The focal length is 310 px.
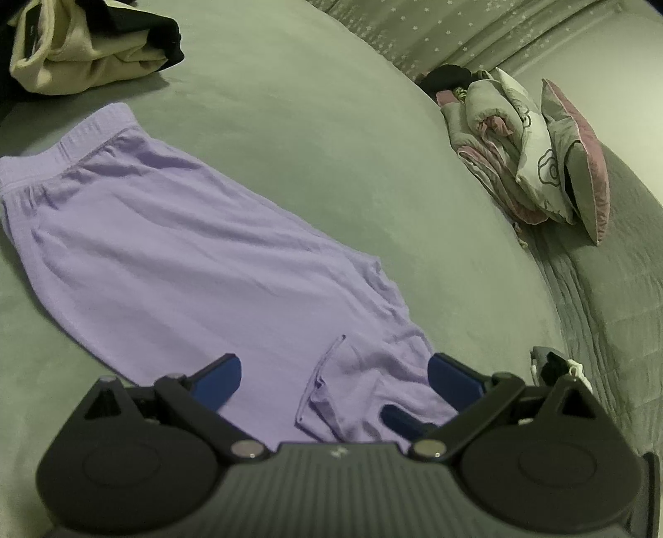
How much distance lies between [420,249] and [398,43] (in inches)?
87.72

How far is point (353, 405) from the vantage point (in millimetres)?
206

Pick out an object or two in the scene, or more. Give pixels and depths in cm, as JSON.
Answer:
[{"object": "lilac garment", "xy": [174, 257], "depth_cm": 16.6}, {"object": "bed", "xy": [332, 137], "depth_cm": 37.3}]

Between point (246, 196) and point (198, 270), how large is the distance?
8.1 cm

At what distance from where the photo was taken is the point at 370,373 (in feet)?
0.754

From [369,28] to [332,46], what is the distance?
5.205ft

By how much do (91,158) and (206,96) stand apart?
0.169 meters

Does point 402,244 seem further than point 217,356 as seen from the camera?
Yes

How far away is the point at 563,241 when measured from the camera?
3.121 ft

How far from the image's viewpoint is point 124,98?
18.3 cm

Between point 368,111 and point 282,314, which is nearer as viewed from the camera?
point 282,314

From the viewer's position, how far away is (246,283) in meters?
0.193

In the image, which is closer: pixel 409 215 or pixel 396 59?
pixel 409 215

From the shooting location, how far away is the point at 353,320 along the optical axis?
242 mm

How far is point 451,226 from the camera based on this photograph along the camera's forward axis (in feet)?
1.702

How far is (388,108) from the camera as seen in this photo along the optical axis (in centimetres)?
63.3

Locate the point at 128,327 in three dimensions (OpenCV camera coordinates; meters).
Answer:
(-0.108, 0.021, 0.133)

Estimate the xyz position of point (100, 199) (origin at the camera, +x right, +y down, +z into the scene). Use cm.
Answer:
(-14.3, -5.3, 14.2)
